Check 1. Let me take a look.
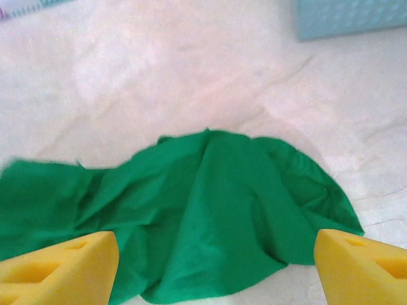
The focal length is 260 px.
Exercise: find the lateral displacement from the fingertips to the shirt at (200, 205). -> 1.2 centimeters to the left.
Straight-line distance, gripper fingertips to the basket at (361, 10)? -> 32.4 centimeters.
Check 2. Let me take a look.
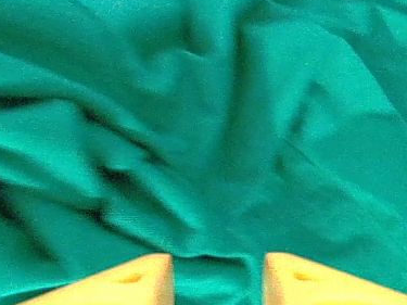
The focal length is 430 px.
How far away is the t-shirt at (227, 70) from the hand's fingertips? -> 10.0 centimeters.
